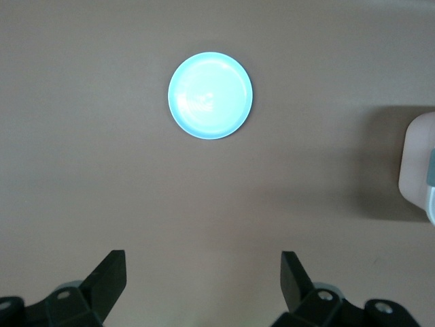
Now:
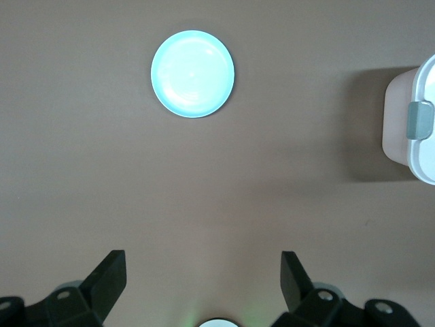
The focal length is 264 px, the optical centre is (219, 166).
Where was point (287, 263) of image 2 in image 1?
on the gripper
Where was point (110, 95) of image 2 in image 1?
[126, 108]
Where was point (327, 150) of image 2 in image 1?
[341, 183]
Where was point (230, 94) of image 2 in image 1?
[246, 118]
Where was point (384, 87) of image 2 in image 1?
[406, 125]
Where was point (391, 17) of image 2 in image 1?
[418, 54]
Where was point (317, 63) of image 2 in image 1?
[338, 95]
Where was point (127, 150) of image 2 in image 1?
[137, 164]
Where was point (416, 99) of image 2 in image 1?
out of view
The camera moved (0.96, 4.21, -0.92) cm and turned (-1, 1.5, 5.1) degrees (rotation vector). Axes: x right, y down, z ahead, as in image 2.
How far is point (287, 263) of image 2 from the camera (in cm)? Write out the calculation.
Match in image 1: it moves with the camera, so can't triangulate
Depth ≈ 13.7 cm
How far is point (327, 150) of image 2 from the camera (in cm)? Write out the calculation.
Match in image 1: (341, 183)
Lens distortion: small
With the camera's turn undone = (341, 183) rotated by (1, -1.5, -5.1) degrees = (333, 168)
Disparity in y = 168 − 150 = 18 px
Pixels from centre = 168 − 166 = 2 px
Depth = (focal length × move down − pixels from centre × move ahead) ÷ disparity = (264 × 4.21 − 2 × (-0.92)) ÷ 18 = (1111.44 − (-1.84)) ÷ 18 = 1113.28 ÷ 18 = 61.8 cm
